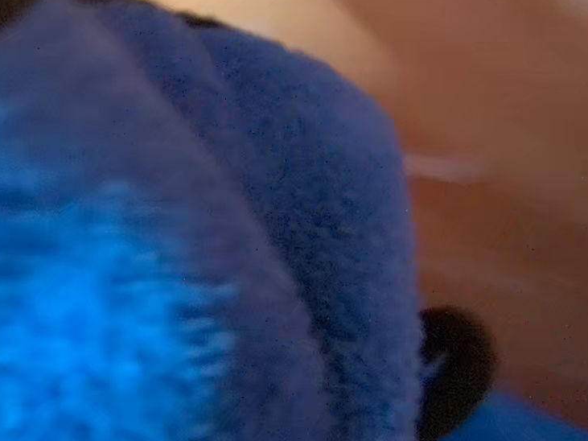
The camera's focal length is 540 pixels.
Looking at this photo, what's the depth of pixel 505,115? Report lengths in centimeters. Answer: 12.2 centimeters
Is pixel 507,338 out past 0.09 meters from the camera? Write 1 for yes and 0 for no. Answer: 1
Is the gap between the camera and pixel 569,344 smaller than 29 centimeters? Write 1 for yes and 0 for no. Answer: 1
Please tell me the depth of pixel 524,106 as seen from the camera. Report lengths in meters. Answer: 0.121 meters
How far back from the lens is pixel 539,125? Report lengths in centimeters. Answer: 12.0 centimeters
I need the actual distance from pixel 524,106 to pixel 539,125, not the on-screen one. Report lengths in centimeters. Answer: 0.5 centimeters
